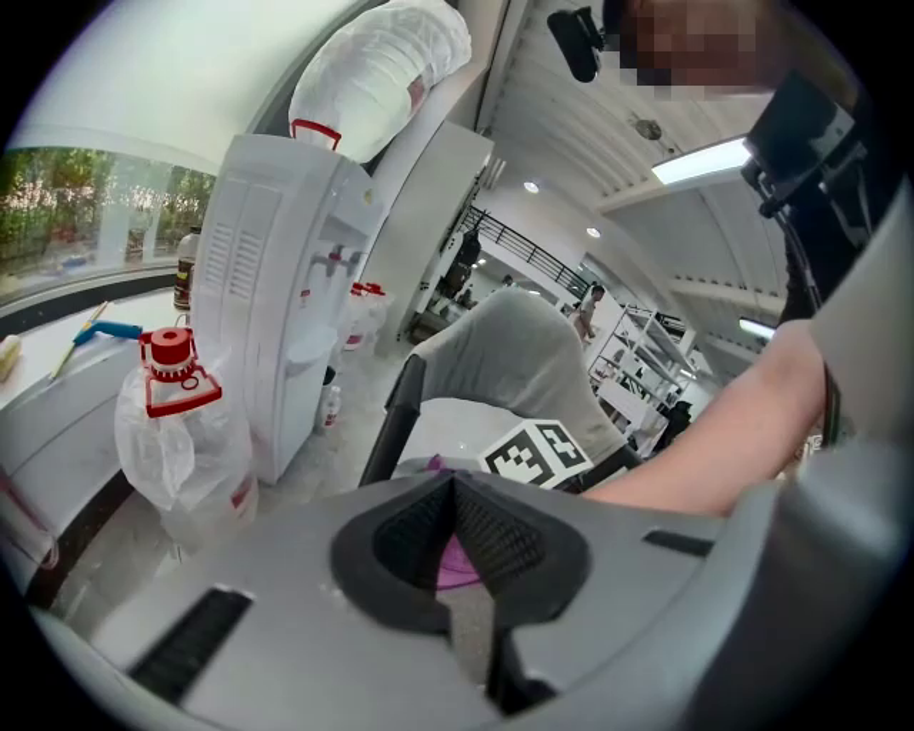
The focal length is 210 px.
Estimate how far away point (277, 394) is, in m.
0.391
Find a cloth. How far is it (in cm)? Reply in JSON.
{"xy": [511, 354], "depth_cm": 47.9}
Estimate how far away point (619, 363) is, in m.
2.785
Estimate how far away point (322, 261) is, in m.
0.358
